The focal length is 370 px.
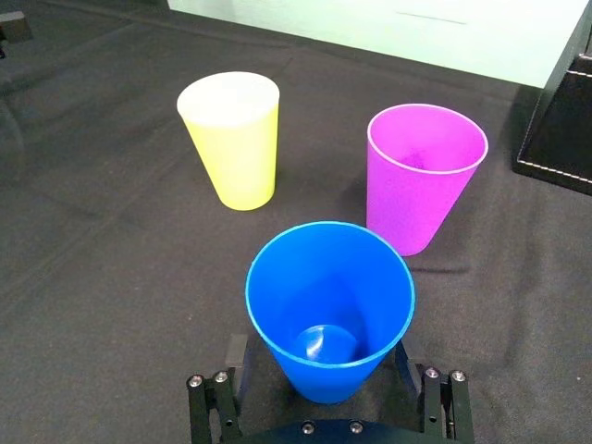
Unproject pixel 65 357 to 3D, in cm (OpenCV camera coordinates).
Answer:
(-13.4, 7.4, 20.6)

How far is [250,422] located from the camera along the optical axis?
18.3cm

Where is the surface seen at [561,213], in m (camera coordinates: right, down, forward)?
(0.192, -0.011, 0.266)

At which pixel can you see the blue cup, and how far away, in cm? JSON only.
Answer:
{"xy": [328, 306], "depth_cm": 18.5}

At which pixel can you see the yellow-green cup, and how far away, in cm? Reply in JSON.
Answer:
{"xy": [236, 139], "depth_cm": 21.6}

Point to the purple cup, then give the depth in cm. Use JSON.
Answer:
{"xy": [421, 185], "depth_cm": 18.3}

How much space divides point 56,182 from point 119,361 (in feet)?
0.598

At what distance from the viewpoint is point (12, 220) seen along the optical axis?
276mm

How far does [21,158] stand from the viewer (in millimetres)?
325

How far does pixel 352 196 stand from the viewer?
283mm

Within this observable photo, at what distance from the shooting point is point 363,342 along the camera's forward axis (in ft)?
0.602

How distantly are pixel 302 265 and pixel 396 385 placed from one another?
87 mm

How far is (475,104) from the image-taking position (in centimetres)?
35.8

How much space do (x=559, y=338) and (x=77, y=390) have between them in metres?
0.269

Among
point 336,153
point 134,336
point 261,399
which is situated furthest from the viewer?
point 336,153

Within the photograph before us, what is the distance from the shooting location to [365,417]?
18.3 centimetres

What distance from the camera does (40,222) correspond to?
27.5 centimetres

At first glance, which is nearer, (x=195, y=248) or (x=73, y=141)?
(x=195, y=248)

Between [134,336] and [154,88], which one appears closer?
[134,336]

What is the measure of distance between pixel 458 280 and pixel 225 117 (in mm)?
196
